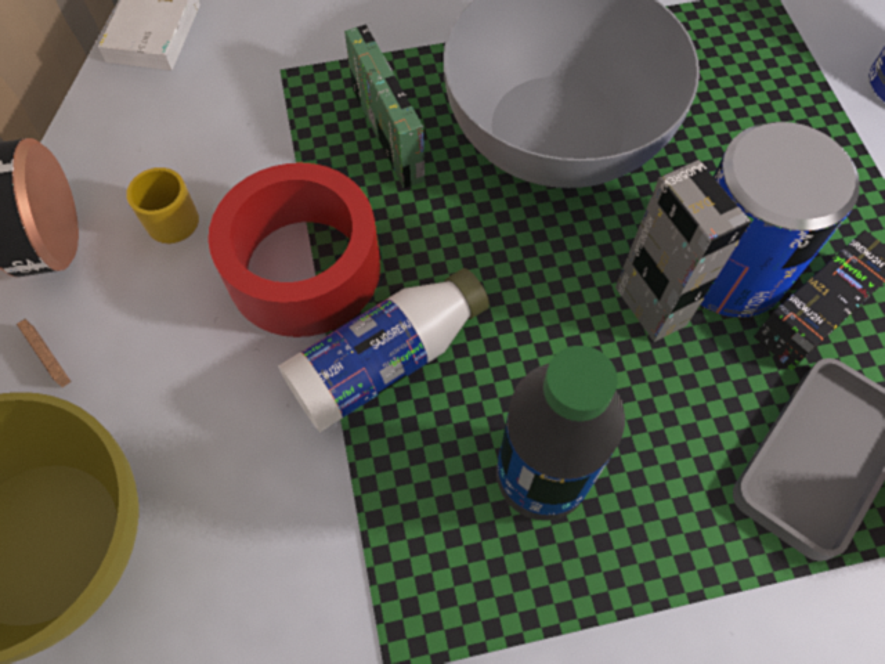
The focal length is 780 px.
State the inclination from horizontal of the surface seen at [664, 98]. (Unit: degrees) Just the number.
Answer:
59
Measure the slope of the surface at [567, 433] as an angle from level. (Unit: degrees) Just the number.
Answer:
64
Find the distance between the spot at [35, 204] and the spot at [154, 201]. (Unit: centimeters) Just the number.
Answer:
8
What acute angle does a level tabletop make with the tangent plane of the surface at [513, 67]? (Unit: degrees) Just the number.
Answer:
43
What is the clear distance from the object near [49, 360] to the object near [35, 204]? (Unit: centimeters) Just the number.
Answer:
3
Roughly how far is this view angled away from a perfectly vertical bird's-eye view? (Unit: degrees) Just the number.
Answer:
26
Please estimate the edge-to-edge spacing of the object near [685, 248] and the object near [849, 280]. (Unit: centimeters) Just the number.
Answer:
4
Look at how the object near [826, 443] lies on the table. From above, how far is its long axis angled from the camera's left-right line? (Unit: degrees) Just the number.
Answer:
52
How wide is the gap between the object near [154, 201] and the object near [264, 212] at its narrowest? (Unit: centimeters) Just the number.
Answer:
3
